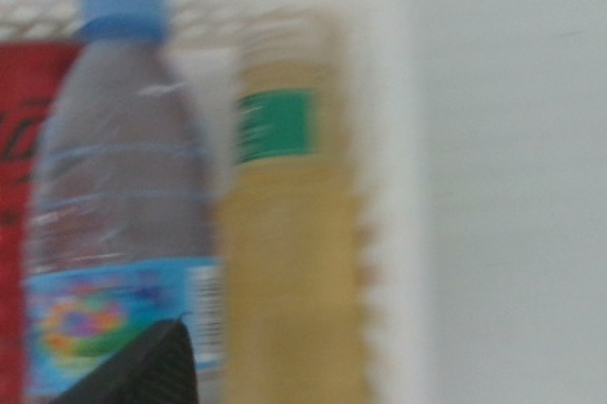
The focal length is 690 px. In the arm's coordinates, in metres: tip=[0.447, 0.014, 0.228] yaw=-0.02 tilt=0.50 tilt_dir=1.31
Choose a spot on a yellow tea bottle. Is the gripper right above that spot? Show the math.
Yellow tea bottle: at (294, 263)
Spot straight below the gripper: (349, 316)
Offset right in the image ~ -0.020 m
Offset up in the image ~ 0.020 m
Image right, in the arm's axes = (cos(yaw), sin(yaw)) = (cos(-0.02), sin(-0.02)) = (1.000, -0.020)
Image up, in the arm's axes = (-sin(yaw), cos(yaw)) = (0.020, 1.000)
Move = offset right * image right + offset up * image up = -0.020 * (1.000, -0.020) + 0.020 * (0.020, 1.000) = (-0.020, 0.020) m
Goal = tip + move = (0.447, 0.014) + (-0.020, 0.020) = (0.427, 0.034) m
Distance to move = sqrt((-0.020)**2 + 0.020**2) = 0.028 m
Lined up (within 0.02 m)? 0.028 >= 0.02, so no
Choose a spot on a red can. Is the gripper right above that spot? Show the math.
Red can: at (0, 218)
Spot straight below the gripper: (349, 316)
Offset right in the image ~ -0.140 m
Offset up in the image ~ 0.042 m
Image right, in the arm's axes = (cos(yaw), sin(yaw)) = (cos(-0.02), sin(-0.02)) = (1.000, -0.020)
Image up, in the arm's axes = (-sin(yaw), cos(yaw)) = (0.020, 1.000)
Move = offset right * image right + offset up * image up = -0.140 * (1.000, -0.020) + 0.042 * (0.020, 1.000) = (-0.139, 0.045) m
Goal = tip + move = (0.447, 0.014) + (-0.139, 0.045) = (0.308, 0.059) m
Distance to move = sqrt((-0.139)**2 + 0.045**2) = 0.146 m
Lined up (within 0.02 m)? 0.146 >= 0.02, so no
